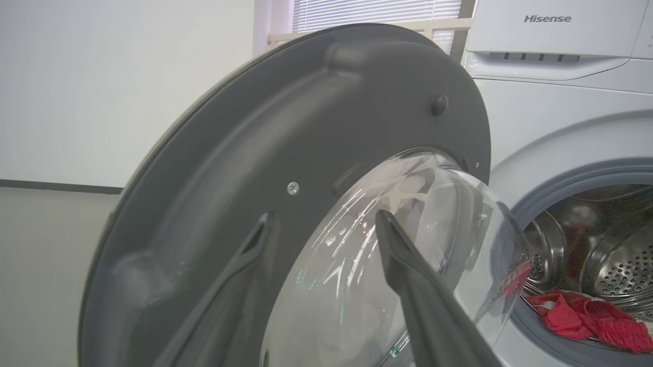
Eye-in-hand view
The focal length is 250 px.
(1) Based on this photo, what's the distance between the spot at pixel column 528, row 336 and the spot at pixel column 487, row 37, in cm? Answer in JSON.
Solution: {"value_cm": 47.5}
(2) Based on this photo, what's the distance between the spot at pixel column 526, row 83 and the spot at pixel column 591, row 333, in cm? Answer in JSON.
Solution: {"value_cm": 43.3}
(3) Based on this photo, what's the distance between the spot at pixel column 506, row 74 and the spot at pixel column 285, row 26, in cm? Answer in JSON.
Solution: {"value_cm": 130.2}
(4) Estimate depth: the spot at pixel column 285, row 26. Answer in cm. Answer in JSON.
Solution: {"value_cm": 134.6}
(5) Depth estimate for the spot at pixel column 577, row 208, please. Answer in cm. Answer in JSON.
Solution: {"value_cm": 57.2}
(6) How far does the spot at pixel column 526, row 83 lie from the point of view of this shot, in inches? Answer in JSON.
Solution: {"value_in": 13.0}
